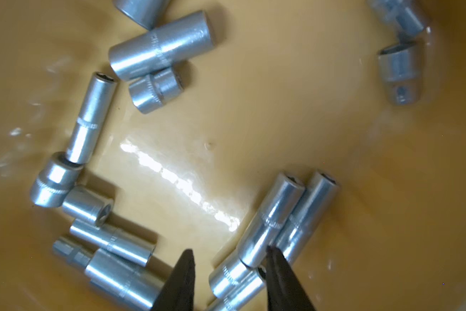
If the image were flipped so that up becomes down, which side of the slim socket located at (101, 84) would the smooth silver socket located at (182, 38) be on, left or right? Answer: right
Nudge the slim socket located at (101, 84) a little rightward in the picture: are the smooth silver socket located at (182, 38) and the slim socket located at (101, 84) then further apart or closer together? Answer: closer together
